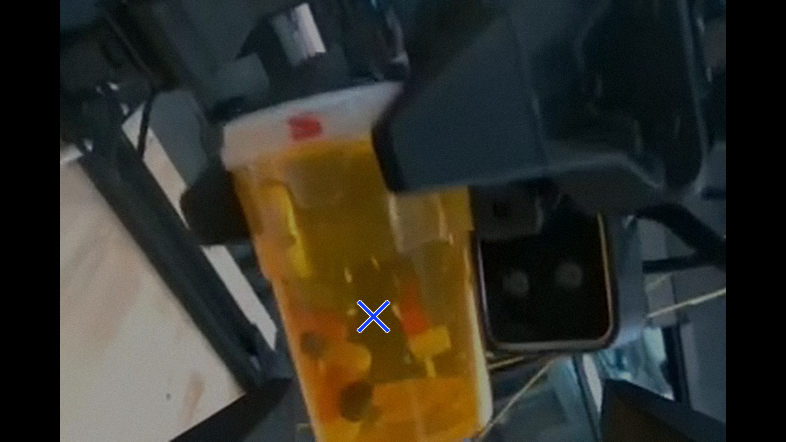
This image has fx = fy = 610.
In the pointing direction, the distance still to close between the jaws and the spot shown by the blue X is 0.4 inches.
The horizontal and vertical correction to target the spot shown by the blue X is 0.6 inches to the left and 0.5 inches up.
